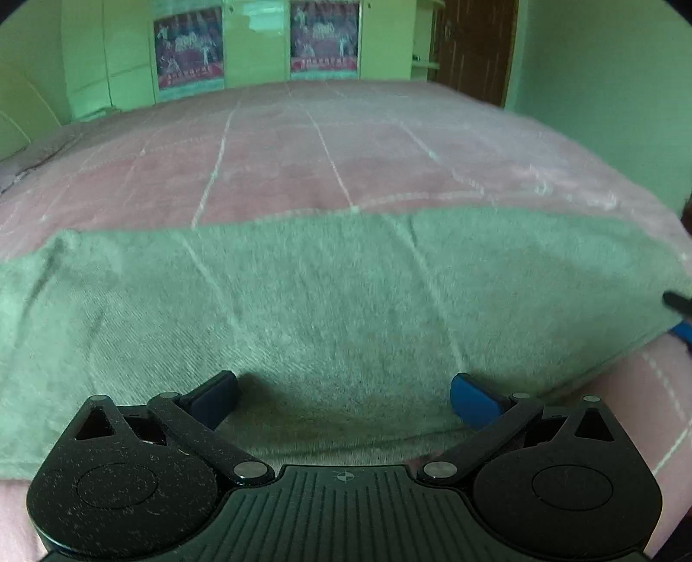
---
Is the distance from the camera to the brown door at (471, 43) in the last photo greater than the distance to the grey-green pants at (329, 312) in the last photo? yes
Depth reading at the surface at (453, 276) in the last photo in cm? 19.7 cm
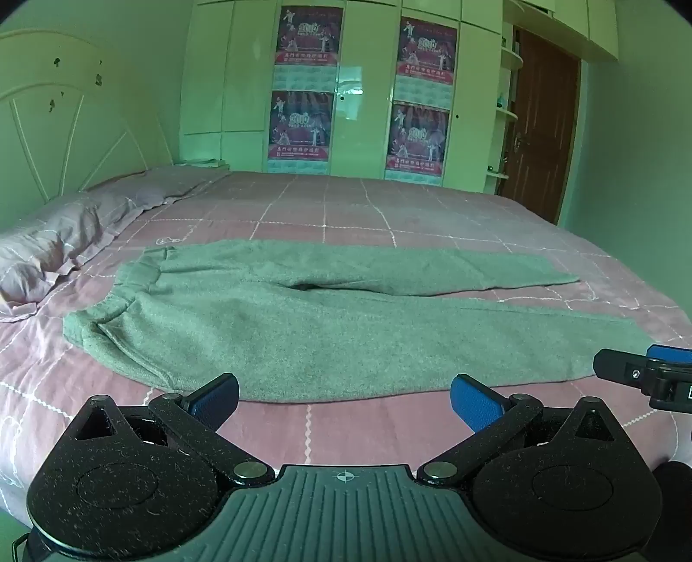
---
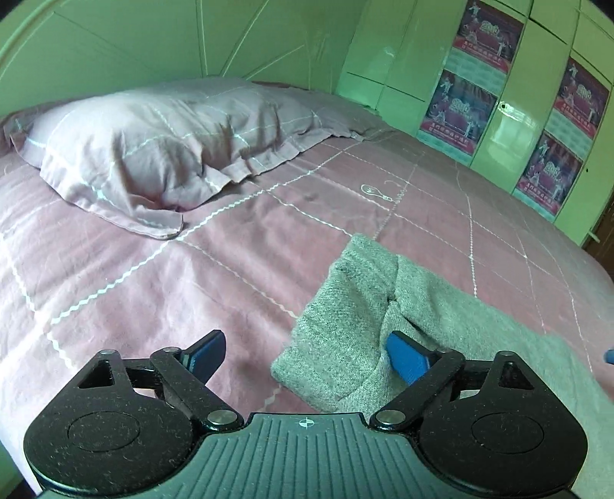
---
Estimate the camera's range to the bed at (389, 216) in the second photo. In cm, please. 85.8 cm
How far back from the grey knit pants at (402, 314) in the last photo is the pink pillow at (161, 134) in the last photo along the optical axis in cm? 7.5 cm
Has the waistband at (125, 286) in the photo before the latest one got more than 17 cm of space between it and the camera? yes
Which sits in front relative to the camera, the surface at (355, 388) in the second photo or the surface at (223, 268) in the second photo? the surface at (355, 388) in the second photo
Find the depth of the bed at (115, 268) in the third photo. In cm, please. 18.9 cm
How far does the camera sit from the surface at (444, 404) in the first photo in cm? 13.6 cm
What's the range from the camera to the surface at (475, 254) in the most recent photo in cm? 40.4 cm
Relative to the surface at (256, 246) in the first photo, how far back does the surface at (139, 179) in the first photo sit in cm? 14.2 cm
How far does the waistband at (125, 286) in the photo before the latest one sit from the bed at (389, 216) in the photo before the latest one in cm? 67.0 cm
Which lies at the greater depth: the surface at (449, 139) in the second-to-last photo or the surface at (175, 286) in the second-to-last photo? the surface at (449, 139) in the second-to-last photo
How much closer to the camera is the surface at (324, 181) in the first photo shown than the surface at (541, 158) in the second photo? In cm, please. 202.6 cm
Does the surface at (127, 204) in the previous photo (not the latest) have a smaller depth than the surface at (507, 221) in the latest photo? no
